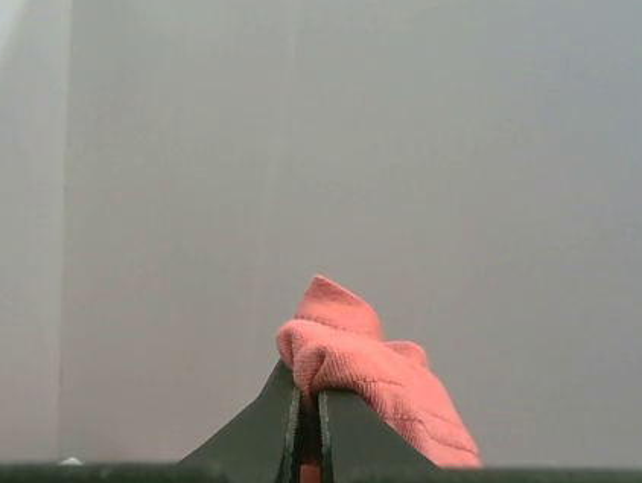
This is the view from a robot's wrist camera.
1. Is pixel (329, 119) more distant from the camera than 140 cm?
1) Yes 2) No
2)
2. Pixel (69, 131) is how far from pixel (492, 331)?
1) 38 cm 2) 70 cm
2)
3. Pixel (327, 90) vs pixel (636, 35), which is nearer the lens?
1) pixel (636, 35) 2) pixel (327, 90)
1)
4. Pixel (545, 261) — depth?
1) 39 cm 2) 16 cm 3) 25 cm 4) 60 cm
4)
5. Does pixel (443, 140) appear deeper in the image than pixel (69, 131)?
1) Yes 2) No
2)
